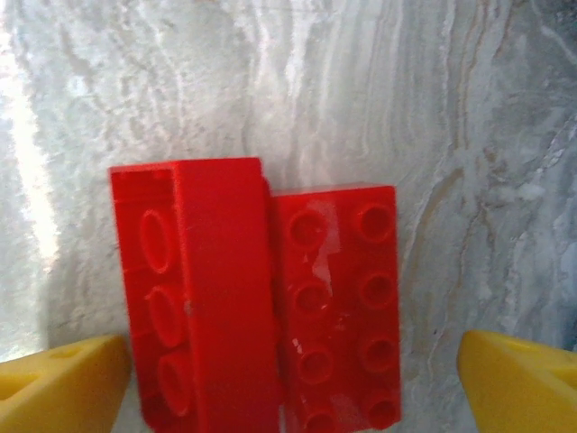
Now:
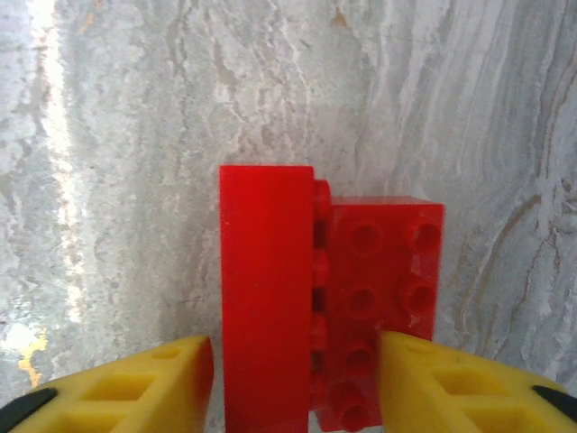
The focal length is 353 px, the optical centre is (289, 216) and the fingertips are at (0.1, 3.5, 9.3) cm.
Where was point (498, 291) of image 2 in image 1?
[429, 278]
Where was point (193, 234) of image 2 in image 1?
[66, 246]
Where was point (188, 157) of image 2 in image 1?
[48, 161]
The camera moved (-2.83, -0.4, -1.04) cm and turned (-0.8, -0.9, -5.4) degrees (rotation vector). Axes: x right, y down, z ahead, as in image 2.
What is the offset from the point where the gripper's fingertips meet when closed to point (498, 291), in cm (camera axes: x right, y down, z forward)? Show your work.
Same point in image 1: (429, 278)
Lens distortion: small
Without the rotation = (429, 278) rotated by (0.8, 0.9, 5.4) degrees = (429, 287)
Shift in x = 429 - 498 = -69 px
Pixels from centre = 429 - 289 = 140 px
Depth = (focal length · move right - pixels from centre · move ahead) / shift = (353 · (-2.83) - 140 · (-1.04)) / (-69) = (-998.99 - (-145.6)) / (-69) = -853.39 / (-69) = 12.4 cm
Right of the camera = (x - centre x) · depth / focal length = (498 - 289) · 12.4 / 353 = 7.3 cm
Down from the camera = (y - centre y) · depth / focal length = (291 - 216) · 12.4 / 353 = 2.6 cm
Offset = (right, down, depth) - fingertips = (7.3, 2.6, 12.4) - (0.1, 3.5, 9.3) = (7.2, -0.9, 3.1) cm
Is that point where the fingertips would close? no
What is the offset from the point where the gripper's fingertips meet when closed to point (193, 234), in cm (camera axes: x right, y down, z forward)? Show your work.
Same point in image 1: (66, 246)
Lens distortion: small
Without the rotation = (66, 246) rotated by (0.8, 0.9, 5.4) degrees = (72, 220)
Shift in x = 72 - 193 = -121 px
Pixels from centre = 72 - 289 = -217 px
Depth = (focal length · move right - pixels from centre · move ahead) / shift = (353 · (-2.83) - (-217) · (-1.04)) / (-121) = (-998.99 - 225.68) / (-121) = -1224.67 / (-121) = 10.1 cm
Right of the camera = (x - centre x) · depth / focal length = (193 - 289) · 10.1 / 353 = -2.7 cm
Down from the camera = (y - centre y) · depth / focal length = (234 - 216) · 10.1 / 353 = 0.5 cm
Offset = (right, down, depth) - fingertips = (-2.7, 0.5, 10.1) - (0.1, 3.5, 9.3) = (-2.8, -3.0, 0.8) cm
Is that point where the fingertips would close? no
